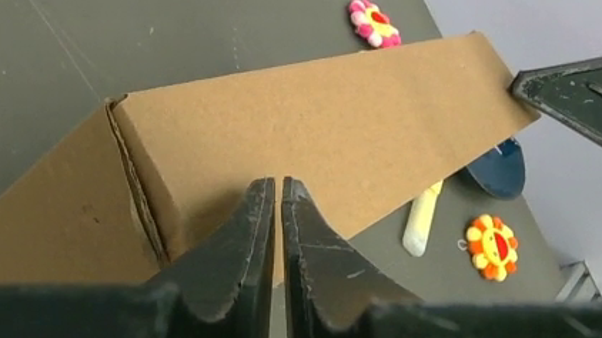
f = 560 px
Measured along the approach axis, the fingertips are short of the box at pixel (373, 126) by 5.1 cm.
Measured sideways from the fingers, the position of the box at pixel (373, 126) is 3.6 cm right.
